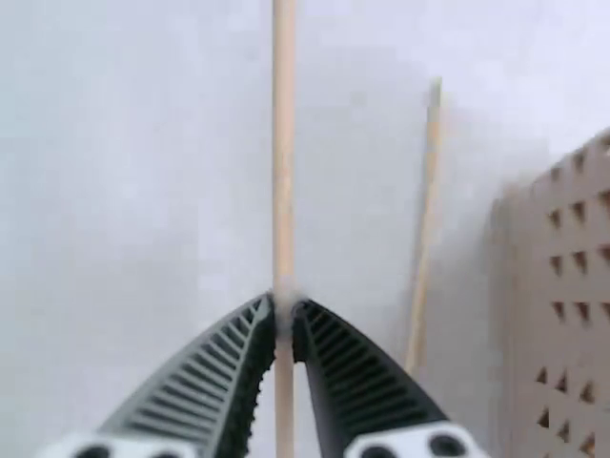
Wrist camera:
Give me the range from the camera to point (418, 33).
A: 44.6cm
B: 20.9cm
C: 30.5cm
Answer: B: 20.9cm
Give me the range from the camera to the basket at (562, 287).
A: 15.0cm
B: 3.6cm
C: 5.8cm
D: 9.3cm
Answer: A: 15.0cm
Give me the range from the camera to point (422, 70).
A: 20.7cm
B: 34.7cm
C: 96.9cm
D: 57.9cm
Answer: A: 20.7cm
Give me the range from the camera to point (385, 64).
A: 11.0cm
B: 20.9cm
Answer: B: 20.9cm
Give me the range from the camera to point (362, 256).
A: 5.2cm
B: 8.2cm
C: 12.9cm
D: 20.3cm
Answer: D: 20.3cm
